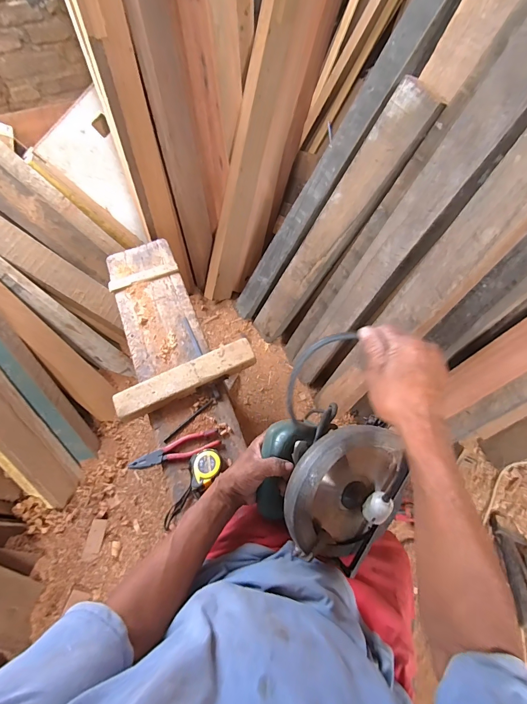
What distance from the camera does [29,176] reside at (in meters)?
1.17

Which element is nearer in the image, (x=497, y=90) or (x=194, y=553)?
(x=194, y=553)

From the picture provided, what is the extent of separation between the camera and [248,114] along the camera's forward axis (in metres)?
1.23

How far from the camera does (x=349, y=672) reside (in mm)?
335

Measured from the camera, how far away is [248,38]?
1.16 metres

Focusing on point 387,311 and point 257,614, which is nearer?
point 257,614

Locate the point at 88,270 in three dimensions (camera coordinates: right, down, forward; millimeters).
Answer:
(-650, -302, 1248)

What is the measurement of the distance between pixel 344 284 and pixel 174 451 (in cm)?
74.2

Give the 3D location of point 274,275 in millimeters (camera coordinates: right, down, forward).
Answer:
(44, -305, 1353)

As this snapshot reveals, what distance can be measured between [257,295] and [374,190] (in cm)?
64.4

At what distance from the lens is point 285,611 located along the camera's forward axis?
403 mm

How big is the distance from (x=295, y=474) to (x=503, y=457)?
113.5cm

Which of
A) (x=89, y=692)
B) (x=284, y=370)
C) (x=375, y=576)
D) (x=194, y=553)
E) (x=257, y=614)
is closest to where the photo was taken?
(x=89, y=692)

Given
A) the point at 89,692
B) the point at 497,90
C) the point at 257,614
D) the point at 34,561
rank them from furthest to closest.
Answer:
the point at 34,561
the point at 497,90
the point at 257,614
the point at 89,692

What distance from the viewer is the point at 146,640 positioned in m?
0.38

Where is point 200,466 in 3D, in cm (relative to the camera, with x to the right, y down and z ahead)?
(-12.6, 22.9, 67.2)

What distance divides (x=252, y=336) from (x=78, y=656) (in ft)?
4.17

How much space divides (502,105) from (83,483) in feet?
4.50

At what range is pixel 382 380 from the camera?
0.36 metres

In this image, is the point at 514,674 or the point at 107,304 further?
the point at 107,304

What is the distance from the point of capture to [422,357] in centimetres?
35.2

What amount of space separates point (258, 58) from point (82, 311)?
107.0cm

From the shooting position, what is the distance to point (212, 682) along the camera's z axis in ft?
0.95
